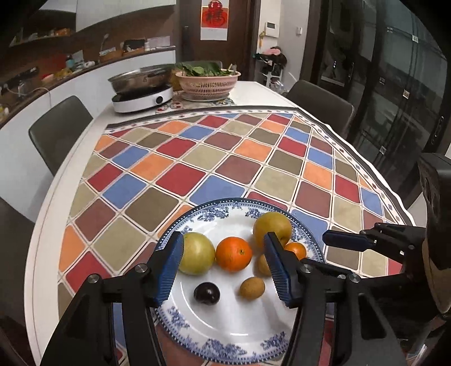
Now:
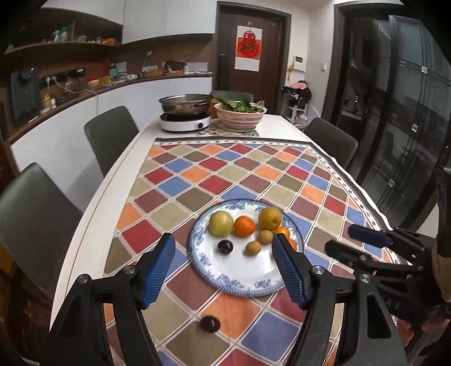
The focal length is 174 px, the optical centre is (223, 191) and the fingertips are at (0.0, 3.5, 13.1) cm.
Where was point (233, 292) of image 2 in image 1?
[232, 362]
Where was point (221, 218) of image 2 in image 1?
[193, 248]
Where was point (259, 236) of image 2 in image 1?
[258, 263]
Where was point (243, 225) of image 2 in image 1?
[231, 253]
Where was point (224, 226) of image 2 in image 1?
[200, 259]
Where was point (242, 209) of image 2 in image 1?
[225, 218]
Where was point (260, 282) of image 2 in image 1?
[269, 340]
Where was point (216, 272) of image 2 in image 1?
[200, 336]
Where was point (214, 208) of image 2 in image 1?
[182, 222]
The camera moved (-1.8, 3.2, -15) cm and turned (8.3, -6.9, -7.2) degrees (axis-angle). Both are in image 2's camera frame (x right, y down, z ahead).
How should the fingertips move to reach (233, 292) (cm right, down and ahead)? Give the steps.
Match in image 1: (232, 362)
Lens distortion: too large to triangulate
Depth: about 23.2 cm
Right of the camera: about 1.5 cm
Down from the camera: about 15.4 cm
Offset = (right, down, depth) - fingertips = (1.5, 15.4, 23.2) - (0.0, 3.5, 13.1) = (1.5, 11.9, 10.1) cm
Between the fingers? no
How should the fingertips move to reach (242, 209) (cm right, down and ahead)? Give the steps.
Match in image 1: (225, 218)
Lens distortion: small
Corrected for the turn = (225, 218) rotated by (-8.3, 6.9, 7.2) degrees = (241, 246)
Disparity in y = 246 - 209 = 37 px
Pixels from centre = 246 - 191 = 55 px
Depth = (focal length * move down - pixels from centre * move ahead) / disparity = (174 * 3.2 - 55 * (-15)) / 37 = (556.8 - (-825)) / 37 = 1381.8 / 37 = 37.3 cm
Right of the camera: about 4.2 cm
Down from the camera: about 4.0 cm
Offset = (right, down, depth) - fingertips = (4.2, 4.0, 37.3) - (0.0, 3.5, 13.1) = (4.2, 0.5, 24.2) cm
Between the fingers? no
